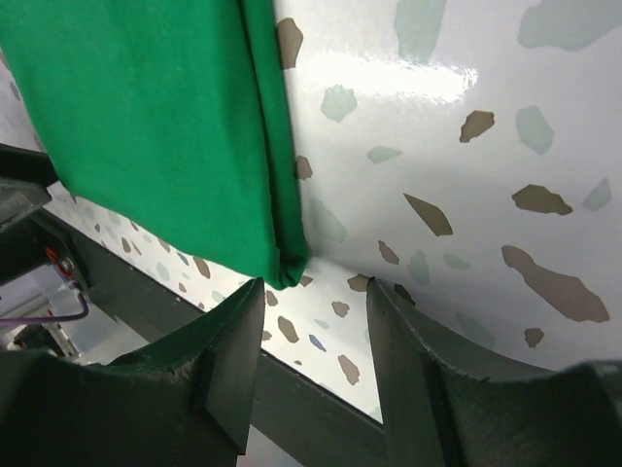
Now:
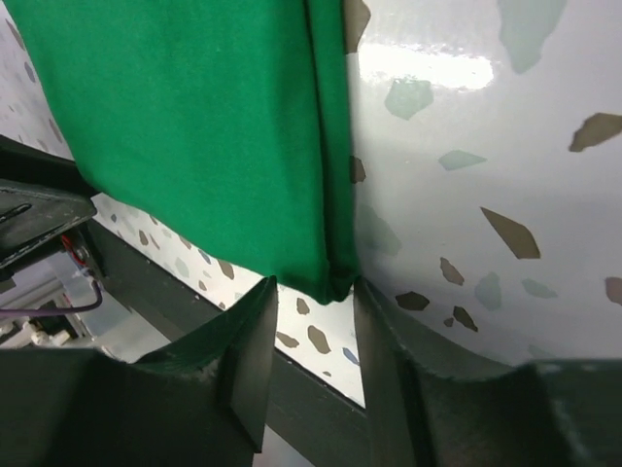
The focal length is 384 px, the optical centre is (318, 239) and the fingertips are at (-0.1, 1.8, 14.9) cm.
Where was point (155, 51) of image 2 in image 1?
[125, 70]
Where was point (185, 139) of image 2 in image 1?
[158, 147]
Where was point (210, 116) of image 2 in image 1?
[175, 125]
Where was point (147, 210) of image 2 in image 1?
[125, 214]
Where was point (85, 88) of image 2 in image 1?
[64, 101]
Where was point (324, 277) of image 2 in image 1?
[276, 264]
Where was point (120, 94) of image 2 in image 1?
[99, 109]
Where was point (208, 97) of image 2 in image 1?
[172, 110]
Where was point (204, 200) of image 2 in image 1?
[173, 201]
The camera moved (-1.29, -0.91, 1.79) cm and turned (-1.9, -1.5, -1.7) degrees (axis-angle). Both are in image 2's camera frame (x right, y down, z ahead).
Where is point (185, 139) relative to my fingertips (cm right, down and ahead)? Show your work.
Match in image 1: (158, 147)
Lens distortion: small
With the camera's turn undone = (158, 147) rotated by (1.9, 1.5, 1.7) degrees = (171, 130)
Parallax in x = 171 − 185 = -14 px
Pixels from centre = 171 − 318 = -147 px
Depth = (focal length × move right − pixels from centre × move ahead) ÷ parallax = (384 × (-1.29) − (-147) × 1.79) ÷ (-14) = (-495.36 − (-263.13)) ÷ (-14) = -232.23 ÷ (-14) = 16.6 cm
Right of the camera = (x − centre x) × depth ÷ focal length = (185 − 318) × 16.6 ÷ 384 = -5.7 cm
Down from the camera = (y − centre y) × depth ÷ focal length = (139 − 239) × 16.6 ÷ 384 = -4.3 cm
Offset = (right, down, depth) − fingertips = (-5.7, -4.3, 16.6) − (-0.1, 1.8, 14.9) = (-5.6, -6.1, 1.7) cm
Between the fingers? no
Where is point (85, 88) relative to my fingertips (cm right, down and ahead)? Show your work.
Match in image 1: (64, 101)
Lens distortion: small
With the camera's turn undone = (64, 101) rotated by (1.9, 1.5, 1.7) degrees = (79, 82)
Parallax in x = 79 − 85 = -6 px, too small to triangulate
Depth ≈ 19.8 cm
Right of the camera ≈ -12.3 cm
Down from the camera ≈ -7.9 cm
Offset = (right, down, depth) − fingertips = (-12.3, -7.9, 19.8) − (-0.1, 1.8, 14.9) = (-12.2, -9.7, 4.9) cm
Between the fingers? no
